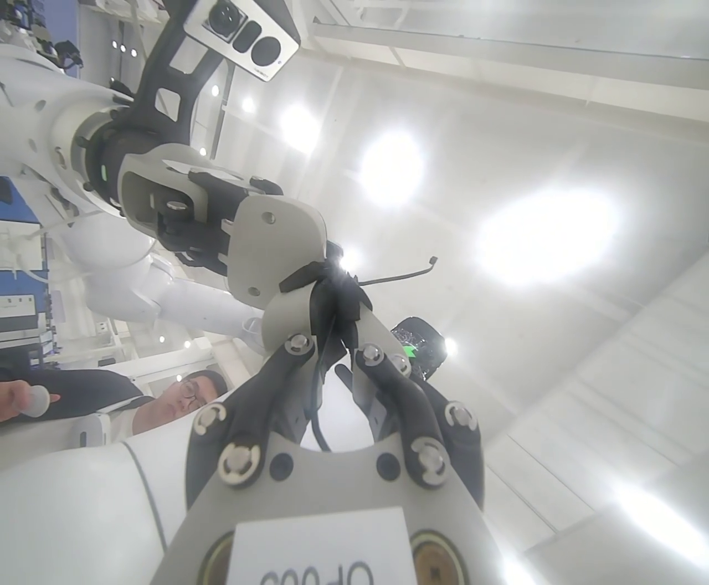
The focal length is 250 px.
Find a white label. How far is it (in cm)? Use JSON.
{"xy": [365, 547], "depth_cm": 4.9}
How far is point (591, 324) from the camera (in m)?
3.96
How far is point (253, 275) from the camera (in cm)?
12.8
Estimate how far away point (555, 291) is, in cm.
408.1
